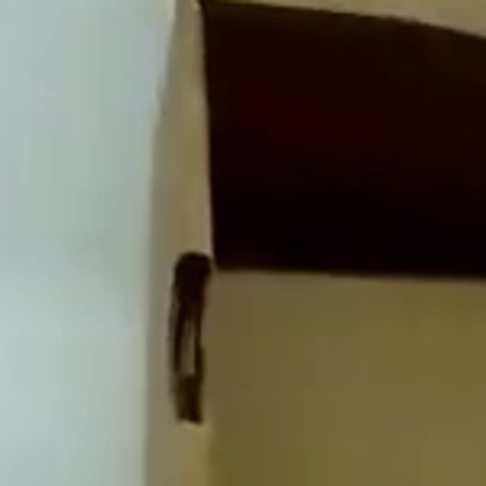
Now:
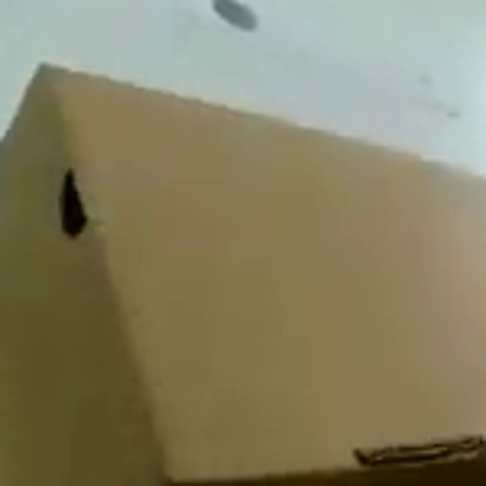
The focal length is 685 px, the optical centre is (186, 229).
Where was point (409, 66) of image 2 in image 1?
out of view
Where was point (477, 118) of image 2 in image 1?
out of view
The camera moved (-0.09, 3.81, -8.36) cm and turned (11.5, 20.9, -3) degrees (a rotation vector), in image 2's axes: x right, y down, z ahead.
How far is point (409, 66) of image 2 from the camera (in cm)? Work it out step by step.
Match in image 1: out of view, so can't triangulate
Estimated depth: about 61.5 cm
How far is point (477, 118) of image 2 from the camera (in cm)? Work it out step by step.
Match in image 1: out of view, so can't triangulate
Estimated depth: about 61.4 cm
